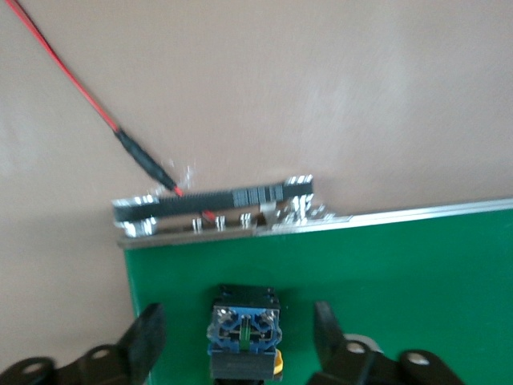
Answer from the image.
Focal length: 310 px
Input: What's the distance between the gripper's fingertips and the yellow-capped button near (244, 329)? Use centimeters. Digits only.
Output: 0.8
